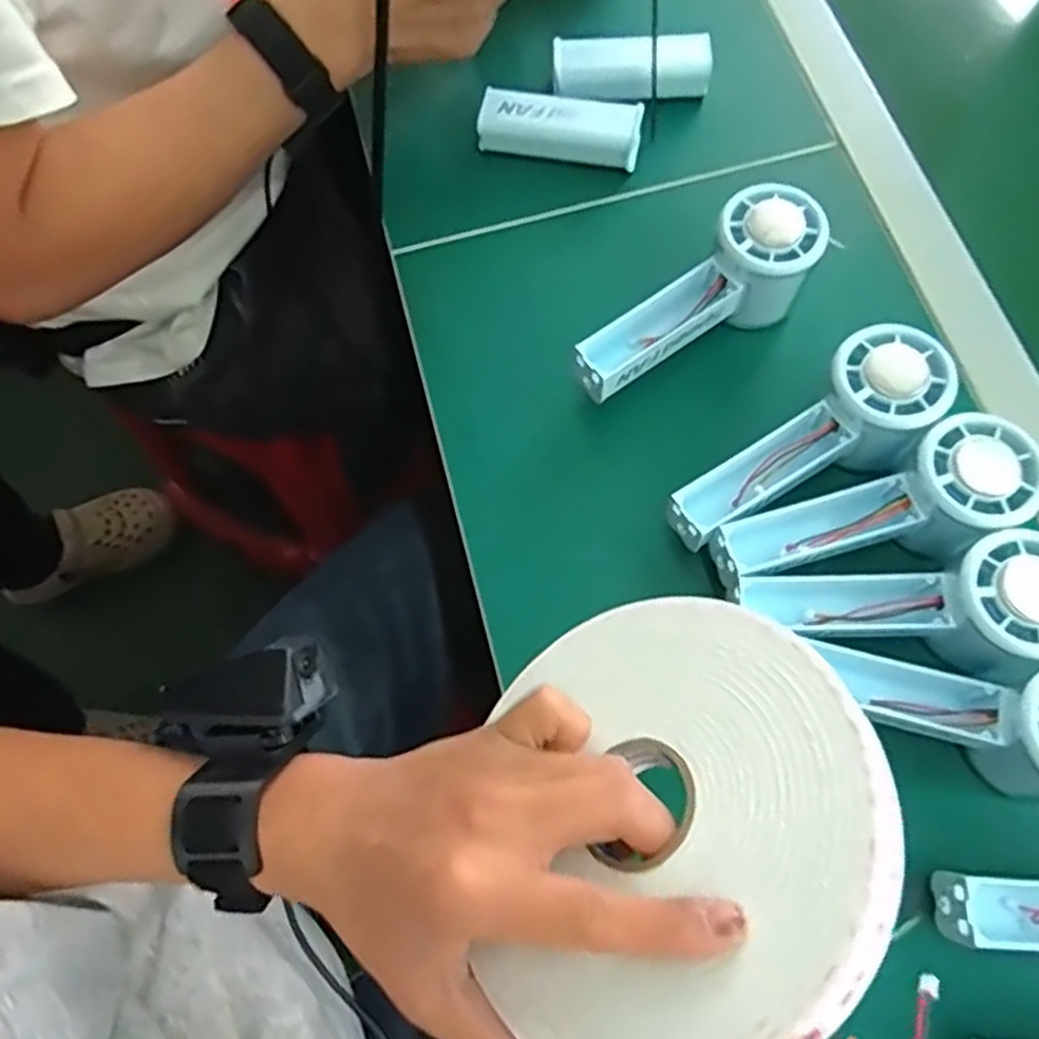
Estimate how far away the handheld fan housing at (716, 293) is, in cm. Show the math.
Edge pixels: (597, 404), (813, 197)
Real span ≈ 16.3 cm
Apparent span = √((813 - 597)² + (404 - 197)²) = 299 px
Focal length ≈ 760 px
Depth = focal length · real span / apparent span = 760 · 16.3 / 299 = 41.4 cm
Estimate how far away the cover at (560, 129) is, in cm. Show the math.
Edge pixels: (477, 117), (641, 139)
Real span ≈ 10.6 cm
Apparent span = √((641 - 477)² + (139 - 117)²) = 165 px
Depth = focal length · real span / apparent span = 760 · 10.6 / 165 = 48.8 cm
